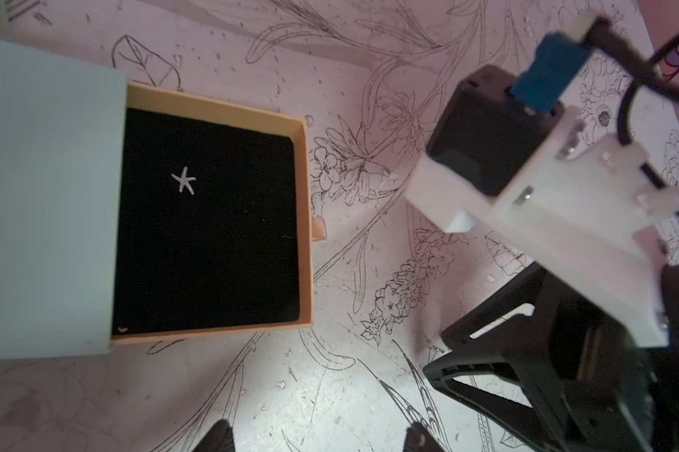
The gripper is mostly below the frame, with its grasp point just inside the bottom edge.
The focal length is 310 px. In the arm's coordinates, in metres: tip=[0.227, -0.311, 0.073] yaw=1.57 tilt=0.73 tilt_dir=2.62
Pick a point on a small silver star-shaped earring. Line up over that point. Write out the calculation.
Small silver star-shaped earring: pixel (183, 179)
Where the gripper would land: (268, 392)
Error right in the picture ≈ -0.045 m
Error up in the picture ≈ 0.088 m
Picture right, in the arm's axes = (cos(yaw), sin(yaw)) = (cos(1.57), sin(1.57)) = (0.001, 1.000)
Picture up, in the arm's axes = (-sin(yaw), cos(yaw)) = (-1.000, 0.001)
Move = error right · picture right + error up · picture up = -0.045 · (0.001, 1.000) + 0.088 · (-1.000, 0.001) = (-0.088, -0.045) m
Target = tip + move = (0.227, -0.311) + (-0.088, -0.045) = (0.139, -0.356) m
Length of the move = √((-0.088)² + (-0.045)²) = 0.099 m
Lined up already (within 0.02 m)? 0.099 ≥ 0.02, so no
